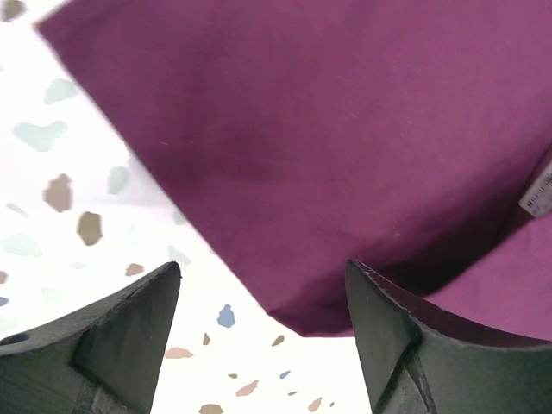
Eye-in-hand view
Query: What forward distance along the gripper's axis separates the fingertips from the small white label, in m?
Result: 0.075 meters
Query: Align with the small white label: left or right?
Result: Right
